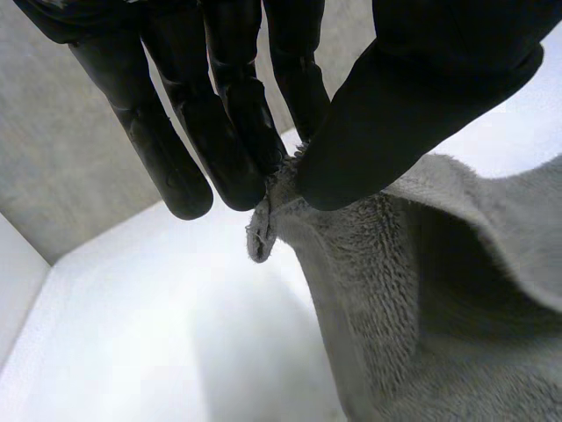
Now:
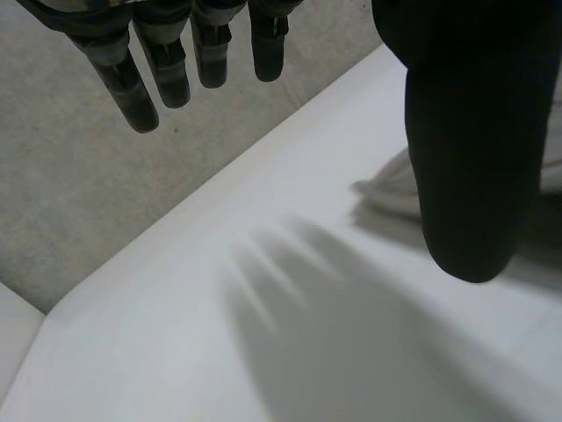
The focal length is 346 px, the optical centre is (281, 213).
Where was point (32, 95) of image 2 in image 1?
[72, 83]
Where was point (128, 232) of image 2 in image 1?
[131, 208]
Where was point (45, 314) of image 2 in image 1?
[50, 265]
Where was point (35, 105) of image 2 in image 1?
[74, 92]
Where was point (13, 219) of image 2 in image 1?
[38, 182]
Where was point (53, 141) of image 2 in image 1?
[82, 123]
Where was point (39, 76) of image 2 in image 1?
[82, 70]
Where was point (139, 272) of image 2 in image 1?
[140, 243]
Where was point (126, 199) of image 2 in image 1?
[134, 180]
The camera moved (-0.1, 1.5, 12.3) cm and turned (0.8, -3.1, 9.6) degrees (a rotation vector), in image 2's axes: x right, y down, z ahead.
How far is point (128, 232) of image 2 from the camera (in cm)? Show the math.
Same point in image 1: (131, 208)
Lens distortion: small
Without the rotation = (131, 208) rotated by (-0.8, 3.1, -9.6) degrees = (154, 236)
Disparity in x = 154 − 128 = 26 px
Pixels from centre = 154 − 281 = -127 px
Depth = (focal length × move right − pixels from centre × move ahead) ÷ disparity = (346 × (-0.1) − (-127) × 12.3) ÷ 26 = (-34.6 − (-1562.1)) ÷ 26 = 1527.5 ÷ 26 = 58.8 cm
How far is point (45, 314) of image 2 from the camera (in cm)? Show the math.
Same point in image 1: (50, 265)
Lens distortion: small
Without the rotation = (50, 265) rotated by (-0.8, 3.1, -9.6) degrees = (87, 303)
Disparity in x = 87 − 45 = 42 px
Pixels from centre = 87 − 281 = -194 px
Depth = (focal length × move right − pixels from centre × move ahead) ÷ disparity = (346 × (-0.1) − (-194) × 12.3) ÷ 42 = (-34.6 − (-2386.2)) ÷ 42 = 2351.6 ÷ 42 = 56.0 cm
